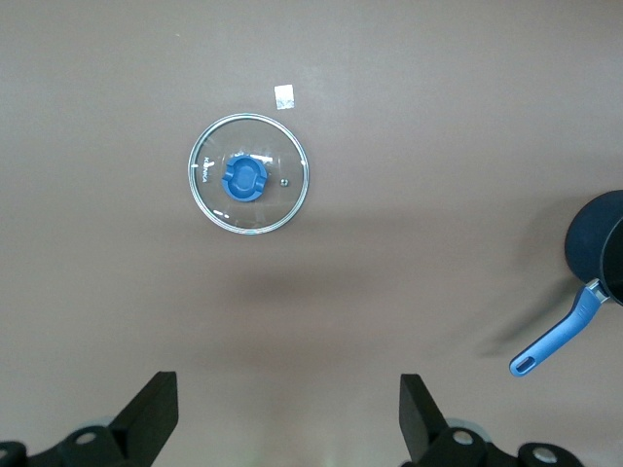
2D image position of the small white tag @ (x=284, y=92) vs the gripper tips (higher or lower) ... higher
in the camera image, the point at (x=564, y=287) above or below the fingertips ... above
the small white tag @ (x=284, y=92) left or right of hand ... left
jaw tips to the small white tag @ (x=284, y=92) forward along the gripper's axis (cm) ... 37.8
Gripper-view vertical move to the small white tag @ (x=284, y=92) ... up
